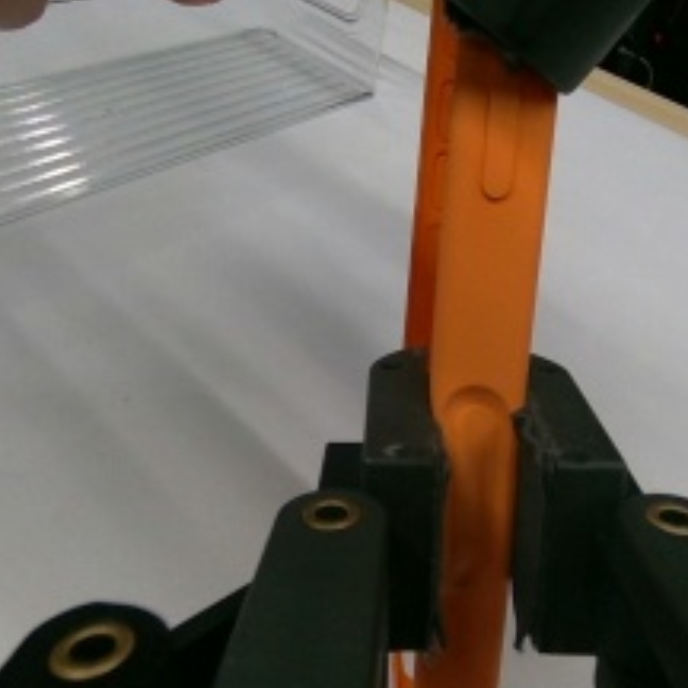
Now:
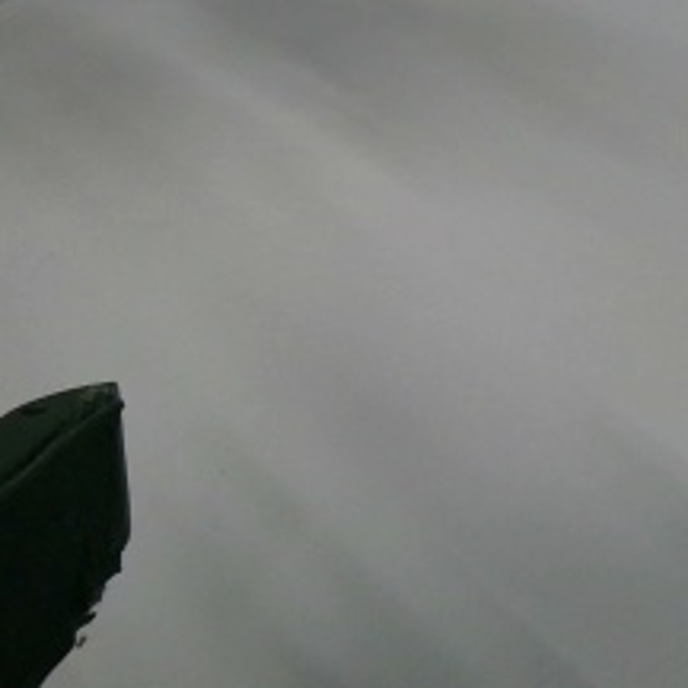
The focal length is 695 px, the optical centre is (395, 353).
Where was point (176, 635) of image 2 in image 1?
out of view
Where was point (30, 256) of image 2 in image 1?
hidden
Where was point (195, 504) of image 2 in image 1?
out of view
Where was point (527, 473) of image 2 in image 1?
out of view
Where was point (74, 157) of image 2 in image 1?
[141, 472]
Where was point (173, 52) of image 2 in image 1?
[241, 306]
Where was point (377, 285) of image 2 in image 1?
out of view
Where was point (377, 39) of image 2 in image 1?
hidden
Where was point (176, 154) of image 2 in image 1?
[266, 473]
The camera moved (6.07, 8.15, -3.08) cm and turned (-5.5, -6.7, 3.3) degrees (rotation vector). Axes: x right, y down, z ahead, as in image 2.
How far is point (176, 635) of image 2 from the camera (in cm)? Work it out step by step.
Match in image 1: out of view, so can't triangulate
Depth by eye ≈ 13.0 cm
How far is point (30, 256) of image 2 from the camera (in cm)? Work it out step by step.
Match in image 1: hidden, so can't triangulate
Depth by eye ≈ 19.7 cm
